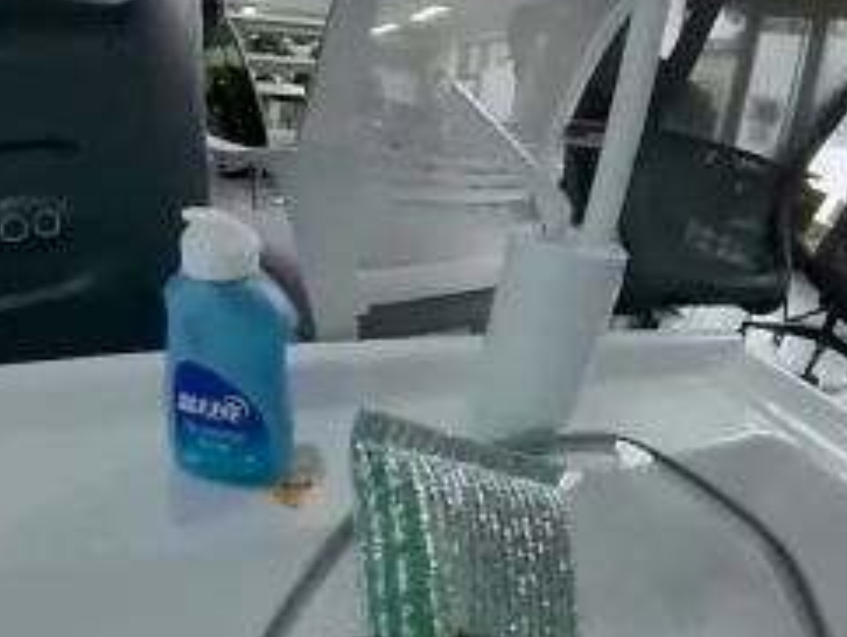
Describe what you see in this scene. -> A blue bottle with a white cap, a green and silver scrubbing pad and a white upright container-like object are on a glossy white surface. A grey cord or hose curves across the surface, and there is a small orange-brown mark beside the bottle. Dark office chairs and shelves are visible in the room behind.
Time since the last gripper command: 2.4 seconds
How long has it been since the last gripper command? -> It has been 2.4 seconds since the last gripper command.
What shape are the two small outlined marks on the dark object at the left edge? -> Round
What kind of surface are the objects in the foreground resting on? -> A glossy white surface
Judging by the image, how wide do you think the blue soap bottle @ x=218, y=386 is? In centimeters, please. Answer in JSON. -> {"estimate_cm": 4.9}
